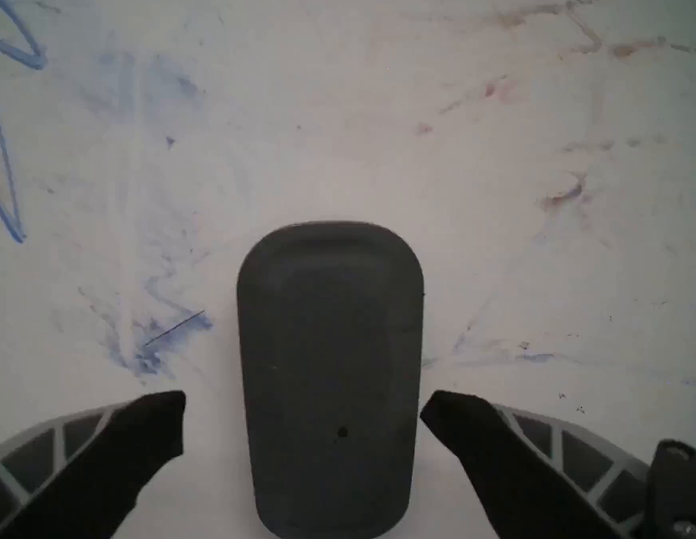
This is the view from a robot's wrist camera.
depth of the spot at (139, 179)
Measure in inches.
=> approx. 4.9 inches
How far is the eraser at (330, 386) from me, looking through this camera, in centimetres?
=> approx. 12.3 centimetres
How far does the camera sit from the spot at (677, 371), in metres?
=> approx. 0.168 metres
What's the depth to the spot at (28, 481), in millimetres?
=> approx. 52 millimetres
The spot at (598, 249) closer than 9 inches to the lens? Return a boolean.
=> true
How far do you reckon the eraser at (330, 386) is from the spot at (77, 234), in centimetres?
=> approx. 10.5 centimetres
